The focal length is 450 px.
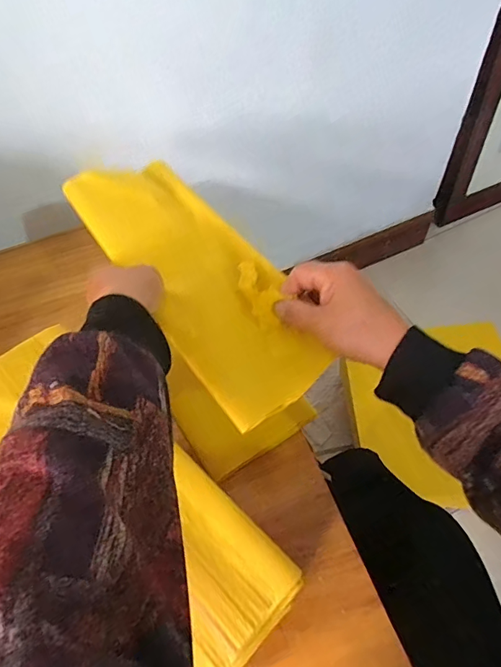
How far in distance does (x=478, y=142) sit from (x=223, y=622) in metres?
1.12

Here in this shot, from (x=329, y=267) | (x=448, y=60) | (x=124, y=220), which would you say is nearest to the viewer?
(x=329, y=267)

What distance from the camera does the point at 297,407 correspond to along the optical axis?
0.48 m

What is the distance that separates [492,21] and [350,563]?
867mm

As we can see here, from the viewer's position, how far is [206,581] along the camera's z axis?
12.25 inches

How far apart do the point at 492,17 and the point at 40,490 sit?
95.0cm

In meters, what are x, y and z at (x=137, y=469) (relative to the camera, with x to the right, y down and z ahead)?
(-0.057, 0.069, 0.231)

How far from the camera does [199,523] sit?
0.33m

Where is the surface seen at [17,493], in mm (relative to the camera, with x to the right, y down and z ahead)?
(-100, 68, 194)

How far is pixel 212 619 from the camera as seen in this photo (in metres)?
0.30

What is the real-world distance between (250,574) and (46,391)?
19.0cm

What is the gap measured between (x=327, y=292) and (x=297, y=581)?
21.2 centimetres

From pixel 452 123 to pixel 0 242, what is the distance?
2.855 feet

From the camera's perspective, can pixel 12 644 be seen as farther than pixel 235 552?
No

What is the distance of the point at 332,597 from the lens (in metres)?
0.40

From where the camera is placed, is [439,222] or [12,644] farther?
[439,222]

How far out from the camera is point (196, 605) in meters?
0.30

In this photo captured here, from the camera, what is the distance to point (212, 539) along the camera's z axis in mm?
327

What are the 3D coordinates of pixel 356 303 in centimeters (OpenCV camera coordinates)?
(8.2, -2.4, 34.9)

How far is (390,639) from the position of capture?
14.81 inches

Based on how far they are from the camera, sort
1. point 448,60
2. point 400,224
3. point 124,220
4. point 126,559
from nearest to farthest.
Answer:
point 126,559
point 124,220
point 448,60
point 400,224

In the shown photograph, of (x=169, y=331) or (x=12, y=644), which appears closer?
(x=12, y=644)

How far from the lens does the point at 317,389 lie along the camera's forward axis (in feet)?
3.23
